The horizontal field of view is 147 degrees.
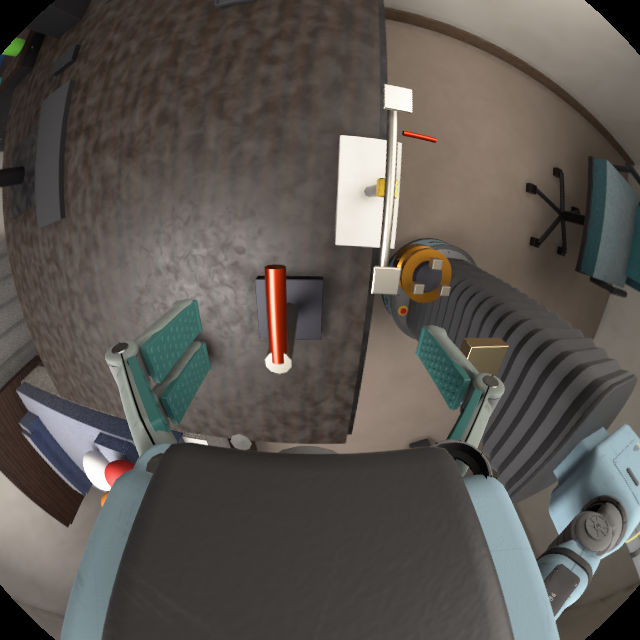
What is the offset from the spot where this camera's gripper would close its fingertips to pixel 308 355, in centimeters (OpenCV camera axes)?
(-2.4, 7.7, 47.5)

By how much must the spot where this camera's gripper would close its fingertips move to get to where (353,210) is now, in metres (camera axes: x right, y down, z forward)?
(0.068, -0.218, 0.309)

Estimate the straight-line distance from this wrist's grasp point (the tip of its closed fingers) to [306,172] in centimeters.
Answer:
41.3

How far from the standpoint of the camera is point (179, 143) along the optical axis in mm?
374

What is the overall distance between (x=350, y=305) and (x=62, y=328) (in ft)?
3.28

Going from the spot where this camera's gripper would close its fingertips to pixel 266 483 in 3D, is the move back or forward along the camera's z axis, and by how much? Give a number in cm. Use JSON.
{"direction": "back", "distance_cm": 11.4}

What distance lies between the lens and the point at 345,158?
396 mm

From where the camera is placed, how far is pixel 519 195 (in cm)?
104.9

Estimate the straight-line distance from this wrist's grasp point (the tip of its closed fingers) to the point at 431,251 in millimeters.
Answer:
392

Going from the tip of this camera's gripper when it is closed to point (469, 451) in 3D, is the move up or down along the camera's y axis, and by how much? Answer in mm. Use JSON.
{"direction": "down", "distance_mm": 19}

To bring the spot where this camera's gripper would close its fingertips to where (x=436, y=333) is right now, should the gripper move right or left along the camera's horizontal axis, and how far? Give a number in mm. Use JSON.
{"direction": "right", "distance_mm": 65}

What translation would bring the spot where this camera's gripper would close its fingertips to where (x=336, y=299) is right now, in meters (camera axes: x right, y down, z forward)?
(0.040, -0.054, 0.410)

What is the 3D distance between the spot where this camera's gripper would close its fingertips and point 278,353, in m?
0.23

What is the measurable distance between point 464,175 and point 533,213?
606 mm

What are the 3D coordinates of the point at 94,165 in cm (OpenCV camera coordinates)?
(-56.9, -39.0, 35.8)

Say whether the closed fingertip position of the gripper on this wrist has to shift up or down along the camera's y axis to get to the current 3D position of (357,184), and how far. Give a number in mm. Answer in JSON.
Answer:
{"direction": "up", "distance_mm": 264}

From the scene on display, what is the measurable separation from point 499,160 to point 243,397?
5.630 feet

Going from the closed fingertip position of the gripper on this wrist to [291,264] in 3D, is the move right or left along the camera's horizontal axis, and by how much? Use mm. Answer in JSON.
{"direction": "left", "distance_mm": 54}

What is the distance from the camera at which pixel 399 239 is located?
1204 mm

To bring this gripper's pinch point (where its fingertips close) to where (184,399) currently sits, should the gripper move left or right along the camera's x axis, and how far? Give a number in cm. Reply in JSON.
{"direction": "left", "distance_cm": 6.0}
